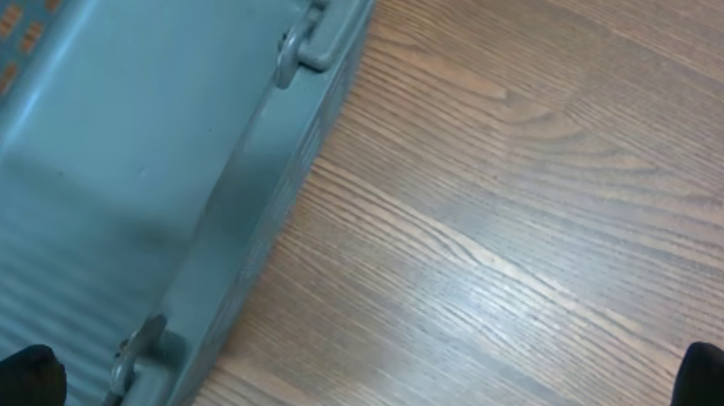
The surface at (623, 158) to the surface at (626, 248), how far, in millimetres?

about 71 mm

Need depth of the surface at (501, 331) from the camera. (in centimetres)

about 41.1 cm

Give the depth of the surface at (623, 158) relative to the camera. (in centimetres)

about 43.1 cm

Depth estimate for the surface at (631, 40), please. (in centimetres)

about 44.5 cm

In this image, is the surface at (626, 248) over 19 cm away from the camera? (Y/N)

Y

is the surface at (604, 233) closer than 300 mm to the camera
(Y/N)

N

